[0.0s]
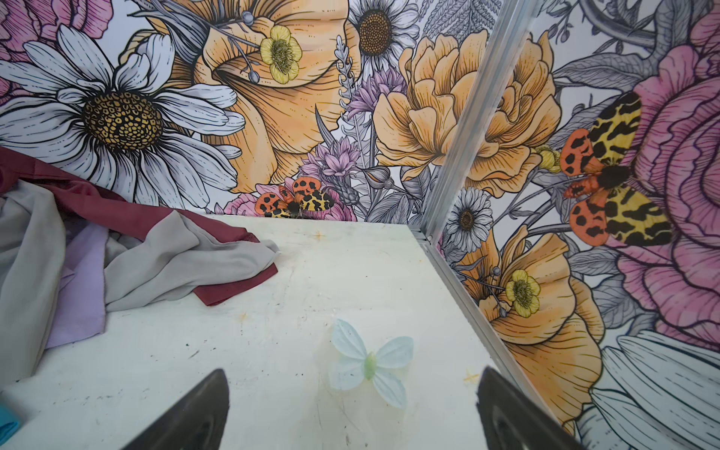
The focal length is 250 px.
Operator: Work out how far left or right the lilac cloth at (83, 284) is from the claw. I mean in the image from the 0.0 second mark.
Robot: The lateral shift required before the jaws line up with the lilac cloth at (83, 284) is 28.8 cm to the left.
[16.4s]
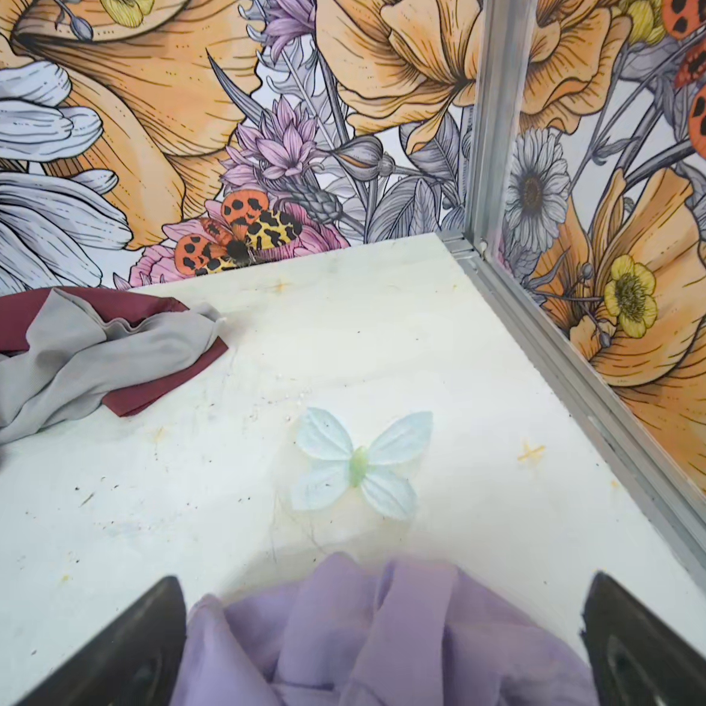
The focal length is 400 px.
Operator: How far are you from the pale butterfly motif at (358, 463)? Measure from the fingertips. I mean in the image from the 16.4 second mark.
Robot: The pale butterfly motif at (358, 463) is located 19.6 cm from the end effector's fingertips.
